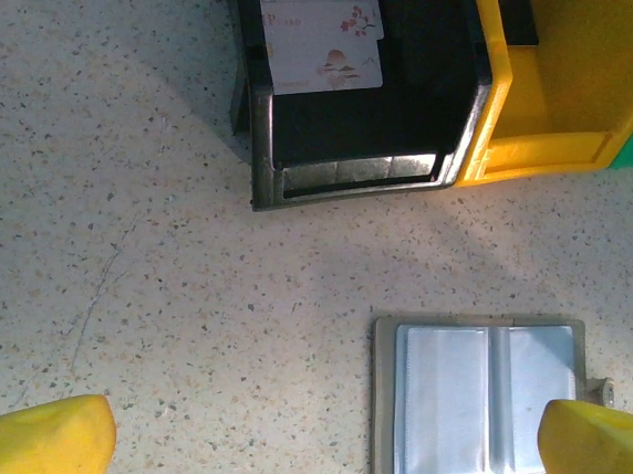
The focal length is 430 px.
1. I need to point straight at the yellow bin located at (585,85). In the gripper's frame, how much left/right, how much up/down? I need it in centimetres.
right by 17.0, then up by 5.0
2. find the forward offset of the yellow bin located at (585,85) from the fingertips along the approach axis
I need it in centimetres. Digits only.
23.9
